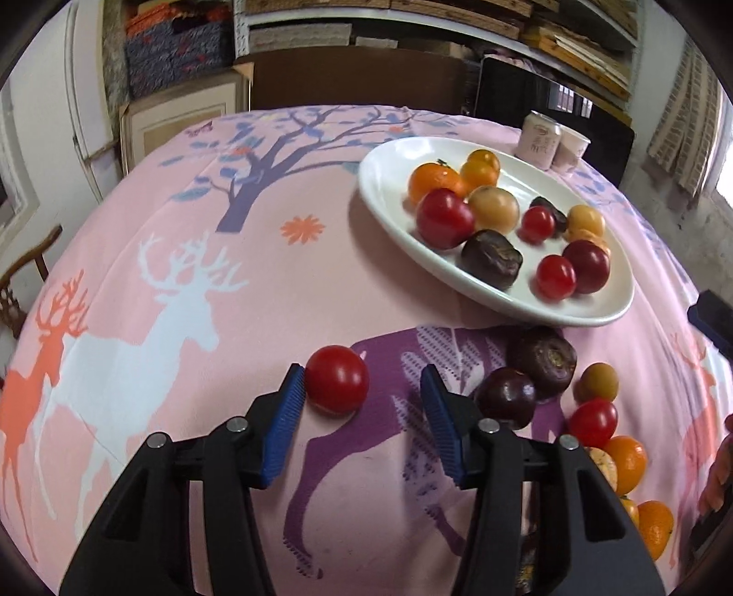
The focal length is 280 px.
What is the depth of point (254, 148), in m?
0.31
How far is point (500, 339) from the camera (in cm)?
15.3
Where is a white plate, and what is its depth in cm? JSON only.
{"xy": [385, 170], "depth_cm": 22.5}
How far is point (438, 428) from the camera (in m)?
0.09
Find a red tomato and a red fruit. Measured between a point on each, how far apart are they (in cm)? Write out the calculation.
Red tomato: at (337, 377), depth: about 11.0 cm
Red fruit: at (446, 222), depth: about 16.0 cm
Difference in the image plane: about 9.9 cm
Depth difference = 16.0 - 11.0 = 5.0 cm
Distance = sqrt(difference in the image plane^2 + depth difference^2) = sqrt(9.9^2 + 5.0^2) = 11.1 cm
